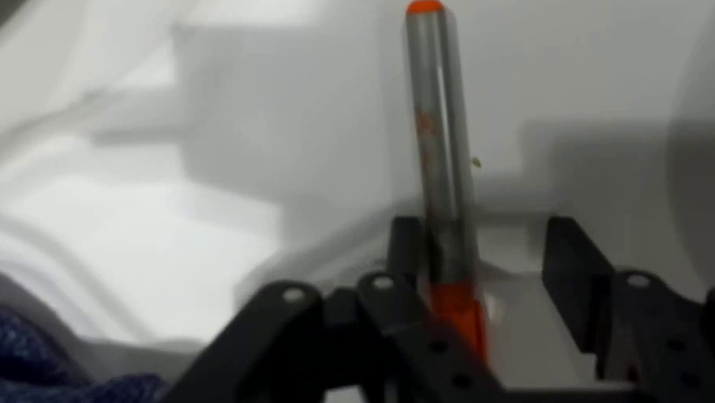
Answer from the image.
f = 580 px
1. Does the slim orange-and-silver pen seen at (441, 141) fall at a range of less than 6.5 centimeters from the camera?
no
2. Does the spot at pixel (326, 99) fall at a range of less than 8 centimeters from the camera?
no
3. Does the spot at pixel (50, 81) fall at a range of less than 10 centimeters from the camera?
no
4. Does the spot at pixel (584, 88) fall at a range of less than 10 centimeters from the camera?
no
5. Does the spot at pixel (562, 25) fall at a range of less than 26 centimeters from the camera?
yes
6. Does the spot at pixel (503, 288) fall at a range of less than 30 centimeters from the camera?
yes
